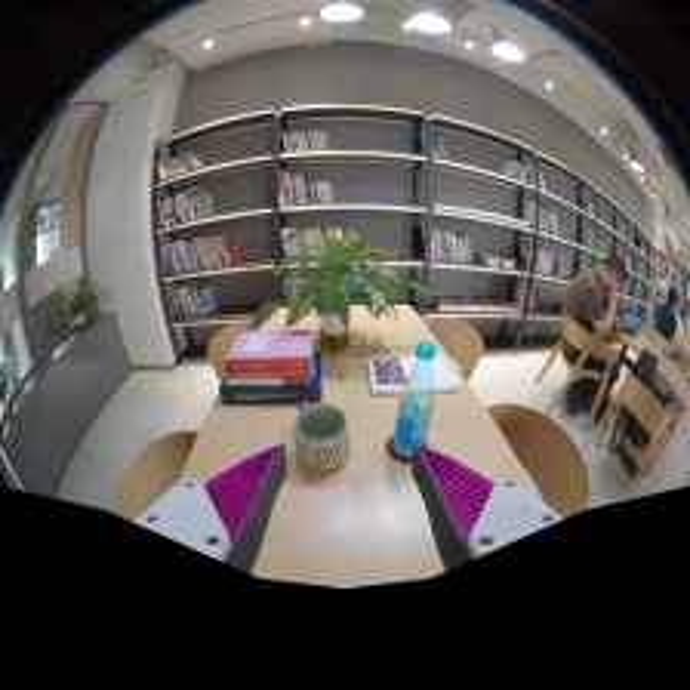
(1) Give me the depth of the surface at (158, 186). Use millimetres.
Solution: Approx. 1459 millimetres
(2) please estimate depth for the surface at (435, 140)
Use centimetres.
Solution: Approx. 154.8 centimetres
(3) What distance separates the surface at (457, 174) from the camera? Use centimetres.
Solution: Approx. 180.6 centimetres
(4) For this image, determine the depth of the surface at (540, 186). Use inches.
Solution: Approx. 62.5 inches
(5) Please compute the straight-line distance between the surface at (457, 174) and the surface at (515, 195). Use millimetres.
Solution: Approx. 682 millimetres
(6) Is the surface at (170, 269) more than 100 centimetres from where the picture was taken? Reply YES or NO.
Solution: YES
